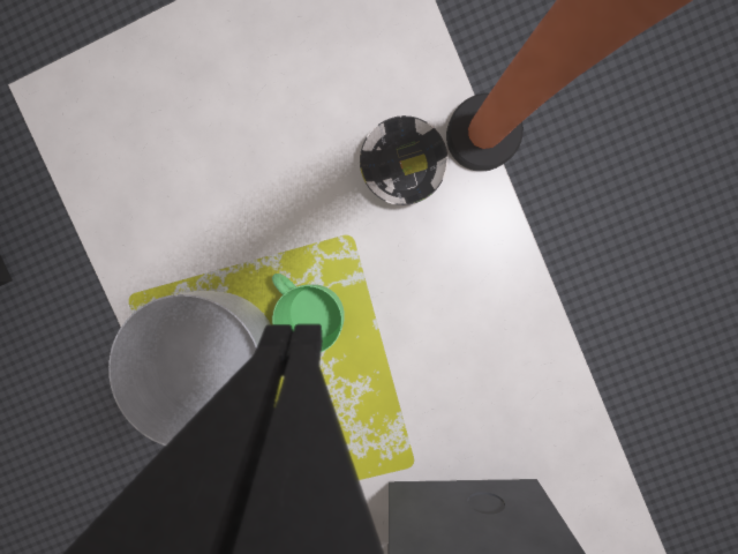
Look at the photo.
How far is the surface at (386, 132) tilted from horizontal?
56 deg.

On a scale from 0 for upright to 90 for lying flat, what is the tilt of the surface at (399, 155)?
90 deg.

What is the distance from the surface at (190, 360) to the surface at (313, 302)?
18.0 cm.

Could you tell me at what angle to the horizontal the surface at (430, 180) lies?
54 deg.

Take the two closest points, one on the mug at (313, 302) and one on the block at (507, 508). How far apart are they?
20.6 cm.

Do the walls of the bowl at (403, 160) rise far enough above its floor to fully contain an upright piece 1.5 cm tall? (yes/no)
Yes.

